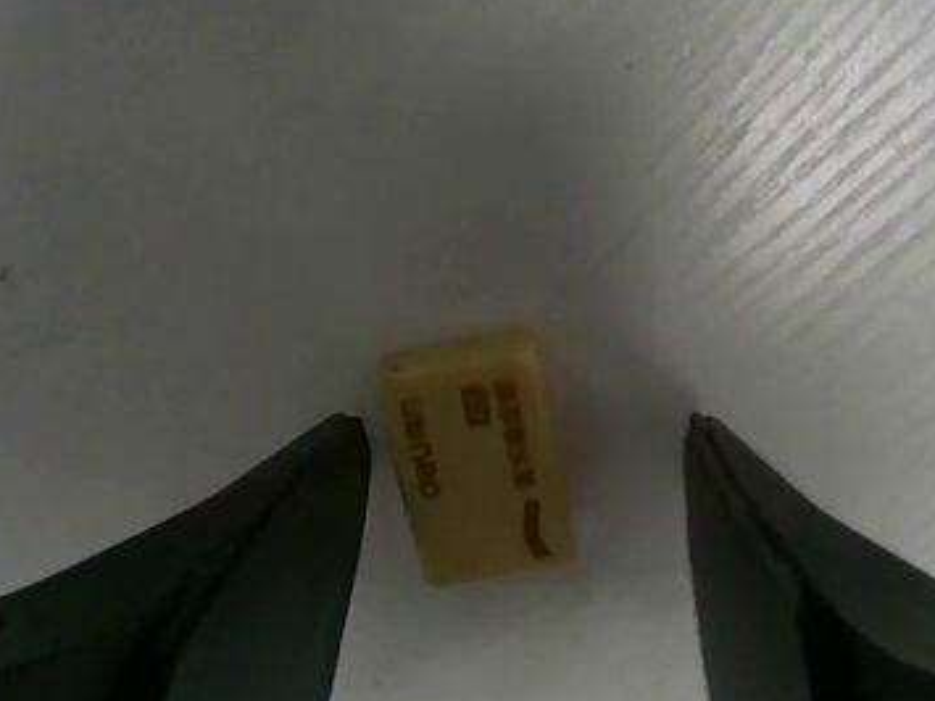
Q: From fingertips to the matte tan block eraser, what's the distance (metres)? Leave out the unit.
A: 0.015
